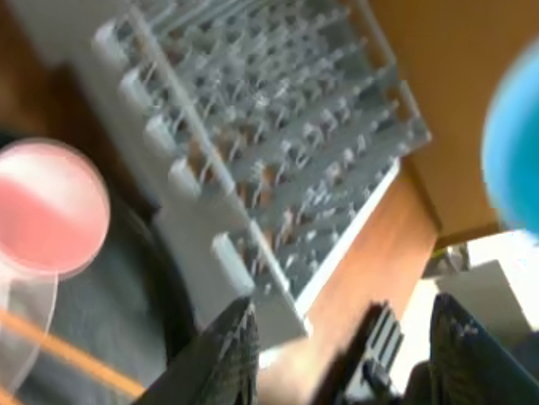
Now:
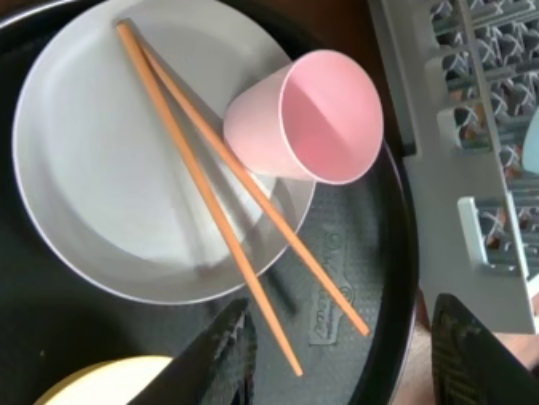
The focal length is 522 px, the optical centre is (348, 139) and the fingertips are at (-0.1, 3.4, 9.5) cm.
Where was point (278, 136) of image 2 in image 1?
out of view
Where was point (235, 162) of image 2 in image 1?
out of view
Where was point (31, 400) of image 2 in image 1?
out of view
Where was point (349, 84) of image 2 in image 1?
[58, 171]
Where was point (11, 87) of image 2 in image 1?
out of view
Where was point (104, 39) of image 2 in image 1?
out of view
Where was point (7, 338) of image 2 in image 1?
out of view
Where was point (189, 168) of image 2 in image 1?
out of view
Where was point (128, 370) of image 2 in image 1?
out of view
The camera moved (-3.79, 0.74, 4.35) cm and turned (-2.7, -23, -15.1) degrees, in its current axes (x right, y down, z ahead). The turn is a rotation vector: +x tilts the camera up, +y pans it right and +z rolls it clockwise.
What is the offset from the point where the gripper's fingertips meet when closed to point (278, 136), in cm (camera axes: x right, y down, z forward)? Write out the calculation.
Match in image 1: out of view, so can't triangulate
Depth ≈ 27.4 cm
Right of the camera = (x - centre x) × depth / focal length = (278 - 348) × 27.4 / 522 = -3.7 cm
Down from the camera = (y - centre y) × depth / focal length = (136 - 139) × 27.4 / 522 = -0.2 cm
From the fingertips = (right, down, depth) - fingertips = (-3.7, -0.2, 27.4) - (-0.1, 3.4, 9.5) = (-3.6, -3.6, 17.9) cm
Between the fingers? no
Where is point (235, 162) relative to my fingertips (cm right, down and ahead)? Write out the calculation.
Match in image 1: out of view, so can't triangulate
Depth ≈ 34.0 cm
Right of the camera = (x - centre x) × depth / focal length = (235 - 348) × 34.0 / 522 = -7.4 cm
Down from the camera = (y - centre y) × depth / focal length = (162 - 139) × 34.0 / 522 = 1.5 cm
From the fingertips = (right, down, depth) - fingertips = (-7.4, 1.5, 34.0) - (-0.1, 3.4, 9.5) = (-7.3, -1.9, 24.5) cm
Between the fingers? no
